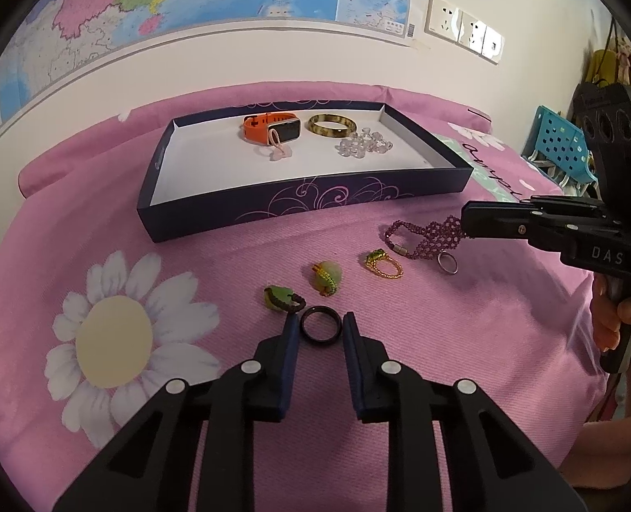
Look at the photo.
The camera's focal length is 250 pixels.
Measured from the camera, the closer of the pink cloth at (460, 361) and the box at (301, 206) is the pink cloth.
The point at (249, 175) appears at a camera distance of 0.21 meters.
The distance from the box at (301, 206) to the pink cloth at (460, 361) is 0.15 meters.
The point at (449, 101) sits 0.42 meters from the camera.
